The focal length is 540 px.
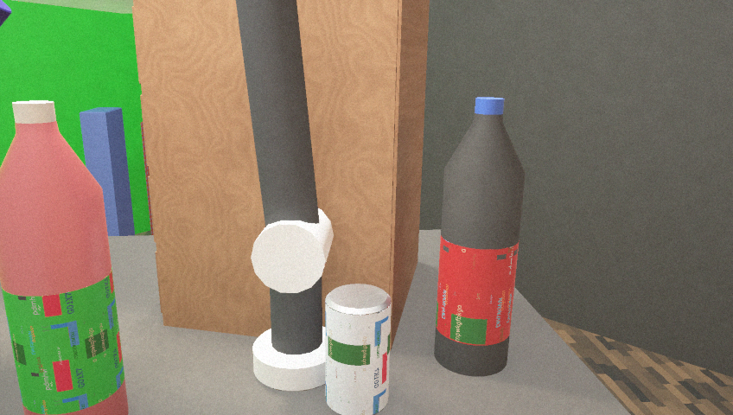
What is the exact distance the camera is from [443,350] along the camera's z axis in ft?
2.088

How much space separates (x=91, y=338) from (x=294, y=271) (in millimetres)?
193

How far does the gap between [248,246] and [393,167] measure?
20.8 centimetres

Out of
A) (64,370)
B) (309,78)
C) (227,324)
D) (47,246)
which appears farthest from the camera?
(227,324)

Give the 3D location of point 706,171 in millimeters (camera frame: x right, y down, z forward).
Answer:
(1367, -144, 2180)

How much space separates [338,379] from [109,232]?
70.71 inches

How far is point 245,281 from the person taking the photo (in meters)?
0.684

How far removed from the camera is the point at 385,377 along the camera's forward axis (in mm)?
550

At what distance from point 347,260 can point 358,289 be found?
9.5 centimetres

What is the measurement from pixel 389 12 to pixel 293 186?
0.679 ft

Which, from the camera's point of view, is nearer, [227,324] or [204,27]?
[204,27]

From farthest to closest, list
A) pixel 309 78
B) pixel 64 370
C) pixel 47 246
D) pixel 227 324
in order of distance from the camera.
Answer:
pixel 227 324 > pixel 309 78 > pixel 64 370 > pixel 47 246

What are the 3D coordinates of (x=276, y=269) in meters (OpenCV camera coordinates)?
(-0.093, 0.063, 0.556)

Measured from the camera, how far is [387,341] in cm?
54.0

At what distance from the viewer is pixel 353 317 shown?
0.513 metres

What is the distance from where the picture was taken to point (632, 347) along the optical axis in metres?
2.486

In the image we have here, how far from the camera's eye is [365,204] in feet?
2.052

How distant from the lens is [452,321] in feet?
2.026

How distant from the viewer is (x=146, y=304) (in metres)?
0.786

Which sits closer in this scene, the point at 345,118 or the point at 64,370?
the point at 64,370

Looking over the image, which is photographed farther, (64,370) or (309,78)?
(309,78)

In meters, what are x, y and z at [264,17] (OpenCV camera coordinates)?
(-0.094, -0.176, 0.502)

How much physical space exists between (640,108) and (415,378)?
2.089 metres
